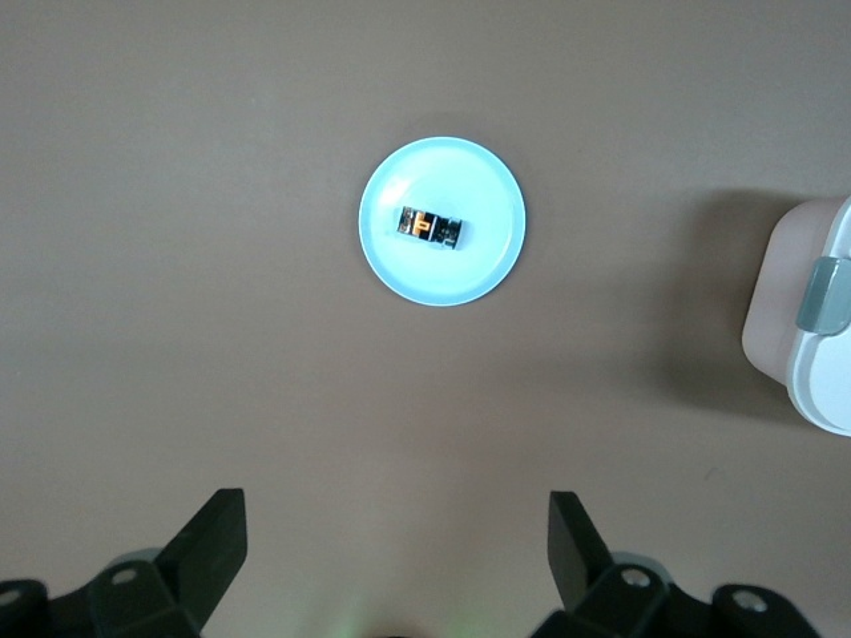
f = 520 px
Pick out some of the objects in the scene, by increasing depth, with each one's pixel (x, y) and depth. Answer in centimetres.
white plastic container: [797, 331]; 45.7 cm
black battery: [427, 226]; 55.5 cm
light blue plate: [464, 180]; 57.4 cm

